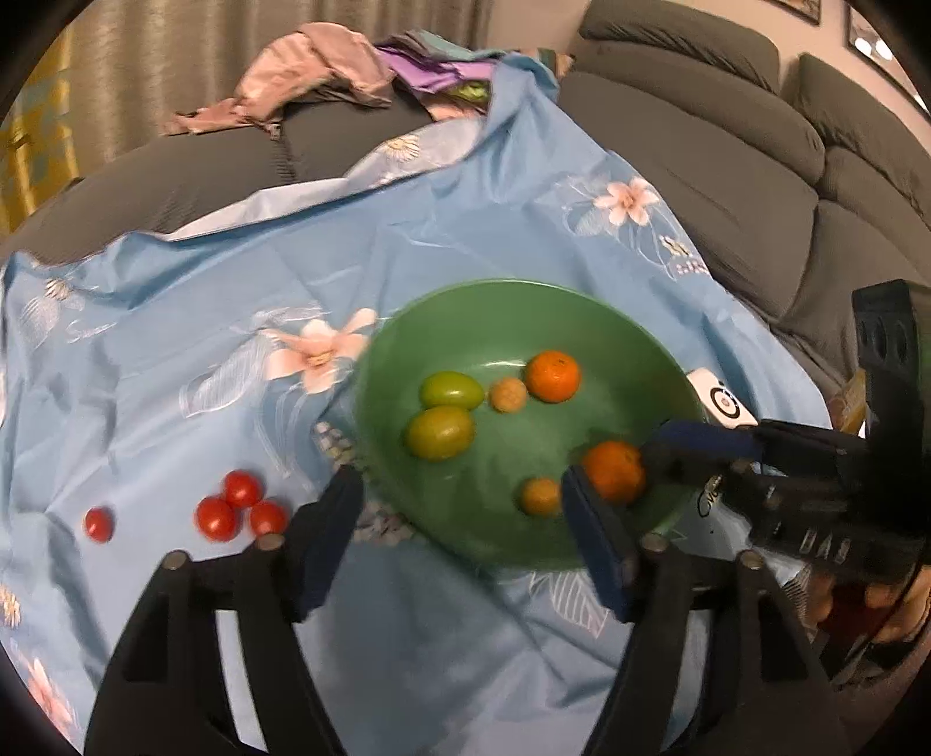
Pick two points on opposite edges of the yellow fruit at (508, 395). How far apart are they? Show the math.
True size ≈ 2.9 cm
Opposite edges: (491, 404), (525, 387)
Size in pixels = √((525 − 491)² + (404 − 387)²) = 38 px
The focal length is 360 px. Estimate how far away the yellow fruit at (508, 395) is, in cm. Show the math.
Depth = focal length × true size / size in pixels = 360 × 2.9 / 38 = 27.5 cm
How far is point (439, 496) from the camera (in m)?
0.218
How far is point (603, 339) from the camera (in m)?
0.264
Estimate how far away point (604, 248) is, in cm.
51.1
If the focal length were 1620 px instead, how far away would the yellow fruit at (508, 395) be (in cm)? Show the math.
Depth = focal length × true size / size in pixels = 1620 × 2.9 / 38 = 123.6 cm
